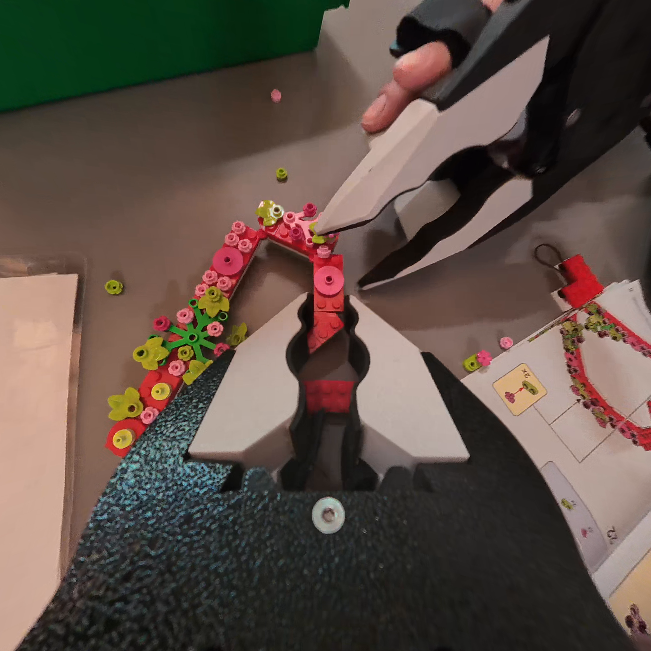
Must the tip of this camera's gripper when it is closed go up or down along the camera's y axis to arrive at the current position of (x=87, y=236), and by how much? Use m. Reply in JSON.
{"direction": "up", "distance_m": 0.036}

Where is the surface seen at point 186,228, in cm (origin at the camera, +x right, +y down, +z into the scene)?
(-8.5, -6.0, 16.8)

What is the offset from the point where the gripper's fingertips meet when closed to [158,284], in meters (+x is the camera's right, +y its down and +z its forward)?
(-0.095, -0.008, 0.004)

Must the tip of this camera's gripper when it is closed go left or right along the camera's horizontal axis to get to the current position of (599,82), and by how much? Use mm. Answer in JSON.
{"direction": "right", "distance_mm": 108}

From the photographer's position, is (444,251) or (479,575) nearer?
(479,575)

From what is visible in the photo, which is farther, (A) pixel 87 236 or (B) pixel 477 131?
(A) pixel 87 236

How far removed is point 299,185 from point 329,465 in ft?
0.59

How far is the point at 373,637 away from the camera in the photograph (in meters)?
0.04

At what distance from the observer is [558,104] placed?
0.371ft

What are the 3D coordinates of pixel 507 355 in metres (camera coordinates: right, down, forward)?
(0.122, 0.020, 0.183)

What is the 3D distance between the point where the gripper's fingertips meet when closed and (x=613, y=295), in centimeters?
22.9

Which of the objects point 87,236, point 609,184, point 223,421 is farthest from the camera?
point 609,184

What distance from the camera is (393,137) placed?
0.11 m

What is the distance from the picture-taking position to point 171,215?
168 millimetres

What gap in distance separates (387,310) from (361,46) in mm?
243

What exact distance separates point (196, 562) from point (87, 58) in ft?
0.85

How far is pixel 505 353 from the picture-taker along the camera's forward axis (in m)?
0.18

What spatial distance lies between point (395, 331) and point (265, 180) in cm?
14.7

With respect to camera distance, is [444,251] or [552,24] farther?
[444,251]

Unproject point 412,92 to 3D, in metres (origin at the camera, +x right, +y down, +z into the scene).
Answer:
(0.038, -0.101, 0.118)

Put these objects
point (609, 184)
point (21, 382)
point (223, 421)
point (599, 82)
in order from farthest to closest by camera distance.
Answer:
point (609, 184) > point (21, 382) > point (599, 82) > point (223, 421)

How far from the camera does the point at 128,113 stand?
181mm

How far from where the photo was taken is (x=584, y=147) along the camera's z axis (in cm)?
13.0

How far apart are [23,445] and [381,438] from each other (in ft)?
0.54

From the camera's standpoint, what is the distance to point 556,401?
17.9cm

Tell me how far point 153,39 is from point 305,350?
8.62 inches

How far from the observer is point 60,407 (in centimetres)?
13.1
